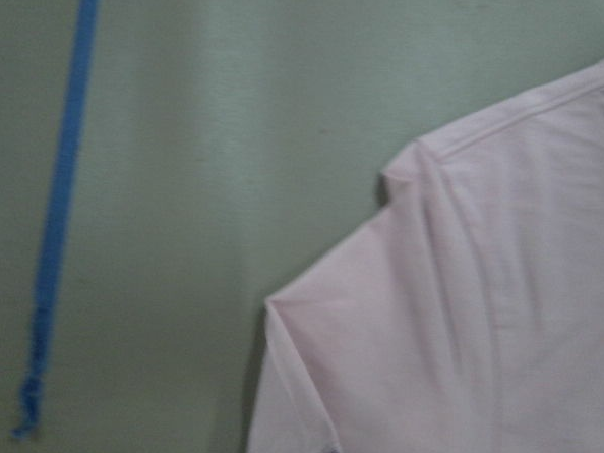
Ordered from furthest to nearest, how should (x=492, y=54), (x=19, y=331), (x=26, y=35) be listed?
1. (x=492, y=54)
2. (x=26, y=35)
3. (x=19, y=331)

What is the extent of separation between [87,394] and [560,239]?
0.709ft

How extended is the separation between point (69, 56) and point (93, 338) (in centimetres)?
13.0

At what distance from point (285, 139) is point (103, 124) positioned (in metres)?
0.08

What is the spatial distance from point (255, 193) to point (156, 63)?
3.13 inches

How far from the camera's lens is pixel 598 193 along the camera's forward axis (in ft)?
0.75

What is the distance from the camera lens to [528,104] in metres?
0.24

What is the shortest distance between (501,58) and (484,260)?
0.11 m

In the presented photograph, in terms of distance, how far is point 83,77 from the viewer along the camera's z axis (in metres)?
0.22

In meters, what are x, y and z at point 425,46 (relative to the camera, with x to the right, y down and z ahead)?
(0.063, -0.092, 0.241)

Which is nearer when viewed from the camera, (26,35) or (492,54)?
(26,35)

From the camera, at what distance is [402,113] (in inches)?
9.04

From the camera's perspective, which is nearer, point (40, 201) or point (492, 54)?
point (40, 201)

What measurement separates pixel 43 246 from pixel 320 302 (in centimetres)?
11.8

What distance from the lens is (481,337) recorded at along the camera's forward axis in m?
0.20

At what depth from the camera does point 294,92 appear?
22.7cm

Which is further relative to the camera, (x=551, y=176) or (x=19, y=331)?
(x=551, y=176)

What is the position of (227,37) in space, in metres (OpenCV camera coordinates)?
(-0.036, -0.092, 0.231)

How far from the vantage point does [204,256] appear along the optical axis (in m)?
0.20

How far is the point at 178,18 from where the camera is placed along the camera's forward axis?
23.1cm

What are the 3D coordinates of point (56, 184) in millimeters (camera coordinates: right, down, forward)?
(-106, -18, 205)

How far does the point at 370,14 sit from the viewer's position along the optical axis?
242 millimetres

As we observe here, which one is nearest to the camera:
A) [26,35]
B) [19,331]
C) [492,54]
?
[19,331]
